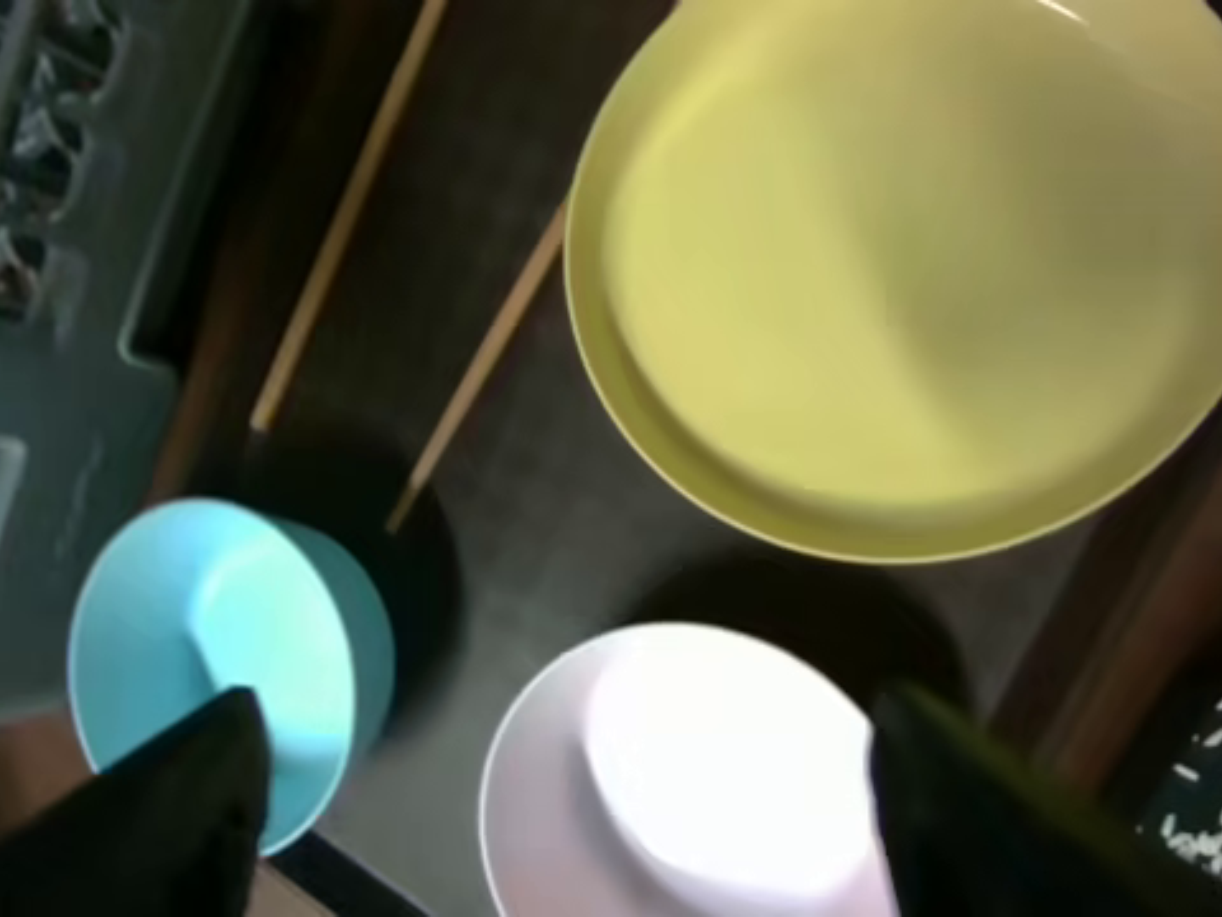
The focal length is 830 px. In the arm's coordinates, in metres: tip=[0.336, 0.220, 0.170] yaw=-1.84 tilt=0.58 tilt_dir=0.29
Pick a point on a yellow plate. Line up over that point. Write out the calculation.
Yellow plate: at (925, 233)
Going straight down, the gripper lands at: (738, 595)
Offset right in the picture: about 0.056 m
Offset up in the picture: about 0.109 m
Picture right, in the arm's axes = (cos(yaw), sin(yaw)) = (cos(-1.84), sin(-1.84)) = (-0.266, -0.964)
Picture up, in the arm's axes = (-sin(yaw), cos(yaw)) = (0.964, -0.266)
Move = offset right * picture right + offset up * picture up = 0.056 * (-0.266, -0.964) + 0.109 * (0.964, -0.266) = (0.090, -0.083) m
Target = tip + move = (0.336, 0.220) + (0.090, -0.083) = (0.426, 0.137) m
Distance to move = sqrt(0.090^2 + (-0.083)^2) = 0.122 m
Lined up already (within 0.02 m)? 0.122 >= 0.02, so no
